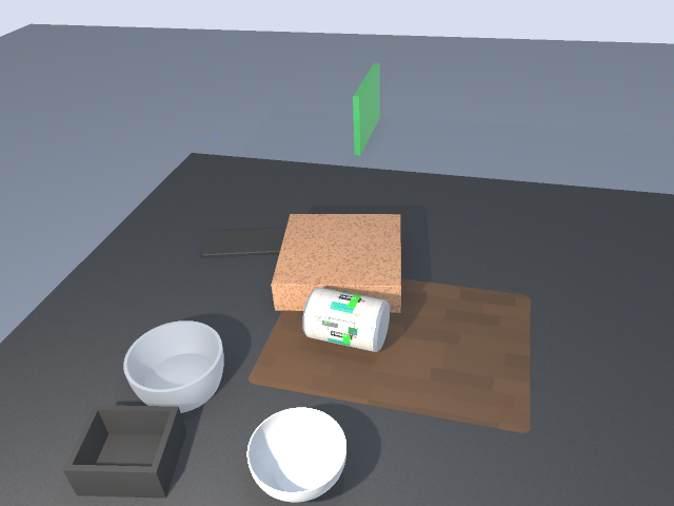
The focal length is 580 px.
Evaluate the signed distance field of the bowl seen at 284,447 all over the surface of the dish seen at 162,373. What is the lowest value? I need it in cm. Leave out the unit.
10
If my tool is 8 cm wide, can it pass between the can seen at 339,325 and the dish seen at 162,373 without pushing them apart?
yes
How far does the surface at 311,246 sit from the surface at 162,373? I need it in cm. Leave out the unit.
31
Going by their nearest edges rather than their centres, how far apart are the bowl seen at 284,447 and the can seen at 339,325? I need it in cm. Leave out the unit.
13
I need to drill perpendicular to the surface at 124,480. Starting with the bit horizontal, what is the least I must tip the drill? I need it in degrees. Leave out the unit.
0
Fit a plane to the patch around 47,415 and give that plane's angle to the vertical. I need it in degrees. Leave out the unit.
90
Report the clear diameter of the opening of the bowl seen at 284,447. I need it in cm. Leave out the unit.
11
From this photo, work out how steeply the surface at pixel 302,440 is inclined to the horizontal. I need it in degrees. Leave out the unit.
38
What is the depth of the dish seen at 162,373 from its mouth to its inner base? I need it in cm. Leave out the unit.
5
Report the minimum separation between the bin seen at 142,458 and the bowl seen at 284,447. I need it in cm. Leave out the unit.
9
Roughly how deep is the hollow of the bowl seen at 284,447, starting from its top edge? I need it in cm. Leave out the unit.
4
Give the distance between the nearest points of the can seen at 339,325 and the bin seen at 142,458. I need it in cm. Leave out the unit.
20
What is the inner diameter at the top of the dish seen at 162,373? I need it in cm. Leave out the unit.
12
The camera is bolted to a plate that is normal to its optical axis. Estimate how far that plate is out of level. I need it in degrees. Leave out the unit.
54
